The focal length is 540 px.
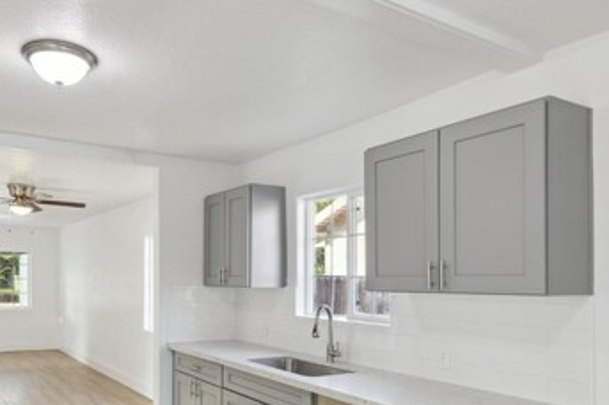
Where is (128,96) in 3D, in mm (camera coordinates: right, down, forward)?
(-1054, -627, 3165)

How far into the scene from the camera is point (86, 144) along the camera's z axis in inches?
165

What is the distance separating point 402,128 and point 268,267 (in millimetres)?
1440

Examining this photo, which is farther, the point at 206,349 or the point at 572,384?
the point at 206,349

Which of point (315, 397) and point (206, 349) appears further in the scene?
point (206, 349)

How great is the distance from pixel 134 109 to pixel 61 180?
8.65 feet

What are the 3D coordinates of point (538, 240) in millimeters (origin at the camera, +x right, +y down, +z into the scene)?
(927, 169, 2374)

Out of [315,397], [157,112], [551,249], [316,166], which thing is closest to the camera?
[551,249]

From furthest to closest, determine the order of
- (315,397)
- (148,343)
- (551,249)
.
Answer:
(148,343), (315,397), (551,249)

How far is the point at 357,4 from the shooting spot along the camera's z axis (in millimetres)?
2152

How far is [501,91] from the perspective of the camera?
3024 millimetres

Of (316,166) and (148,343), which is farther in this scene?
(148,343)

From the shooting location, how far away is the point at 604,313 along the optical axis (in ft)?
8.21

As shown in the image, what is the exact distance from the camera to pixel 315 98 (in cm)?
331

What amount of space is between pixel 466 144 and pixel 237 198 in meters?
2.06

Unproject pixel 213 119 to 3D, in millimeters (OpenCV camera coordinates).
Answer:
(-625, -549, 3660)

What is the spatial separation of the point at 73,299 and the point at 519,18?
8719 millimetres

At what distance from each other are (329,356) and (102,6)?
2.53 metres

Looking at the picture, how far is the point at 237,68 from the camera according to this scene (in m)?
2.83

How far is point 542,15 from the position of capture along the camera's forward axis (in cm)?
247

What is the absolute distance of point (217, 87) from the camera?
3.09 m

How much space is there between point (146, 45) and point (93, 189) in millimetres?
4054

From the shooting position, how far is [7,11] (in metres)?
2.10
